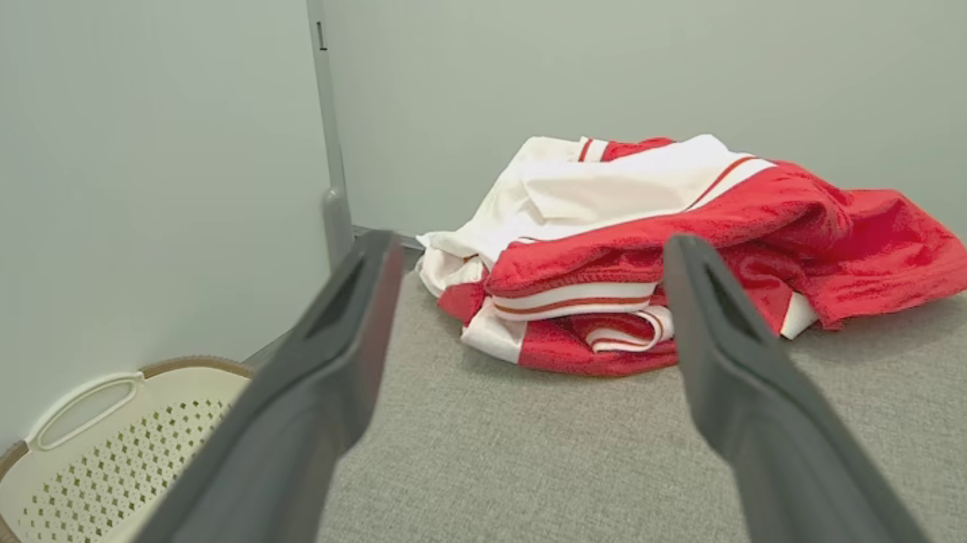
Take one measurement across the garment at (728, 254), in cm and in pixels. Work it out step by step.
Physical size ≈ 32.7 cm
Endpoints: (424, 257), (966, 252)
Size in the image = sqrt((966 - 424)^2 + (257 - 252)^2) = 542 px
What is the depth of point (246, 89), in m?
0.75
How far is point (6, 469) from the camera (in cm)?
60.3
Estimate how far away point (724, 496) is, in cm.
28.2
